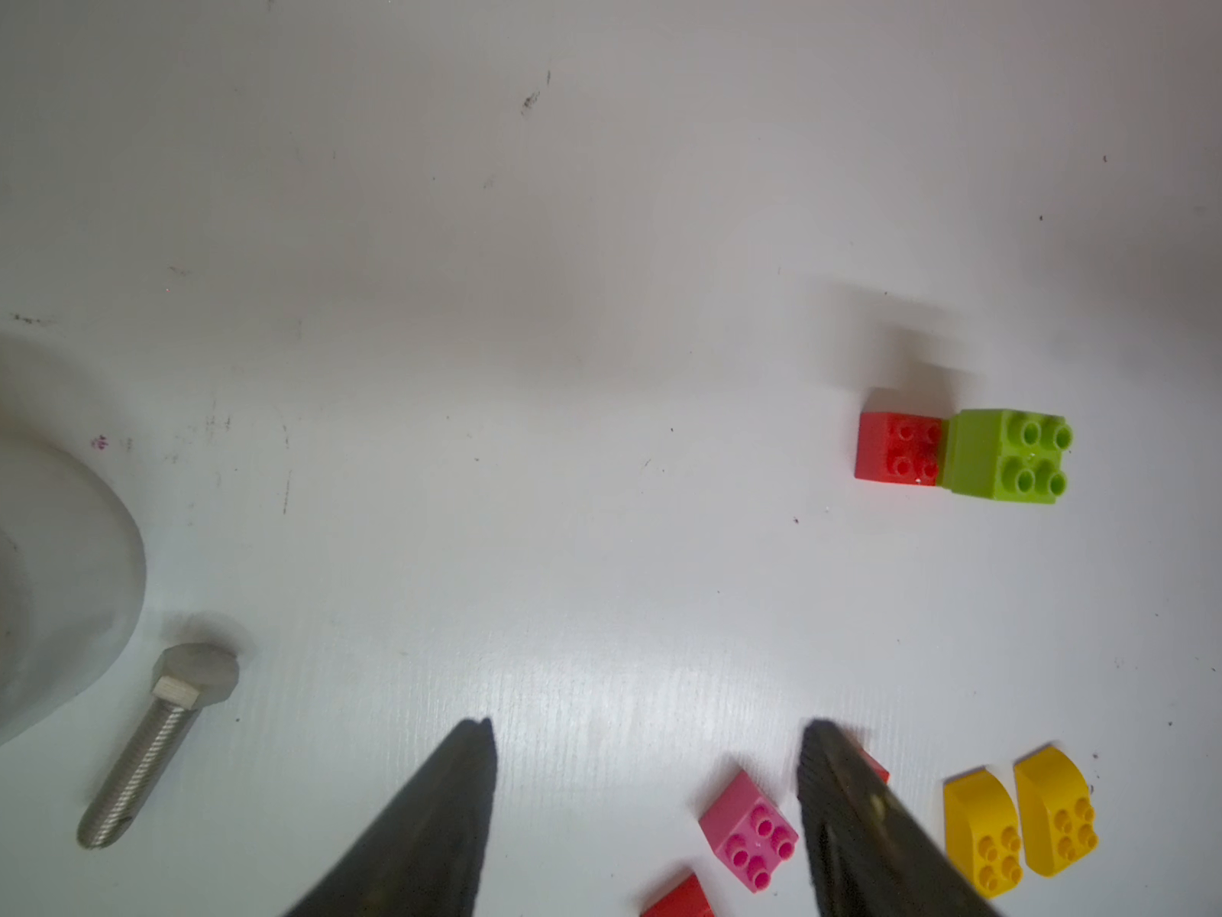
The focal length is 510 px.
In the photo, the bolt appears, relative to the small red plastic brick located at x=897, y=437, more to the left.
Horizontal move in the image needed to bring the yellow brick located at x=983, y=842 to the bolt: left.
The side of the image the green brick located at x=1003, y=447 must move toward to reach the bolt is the left.
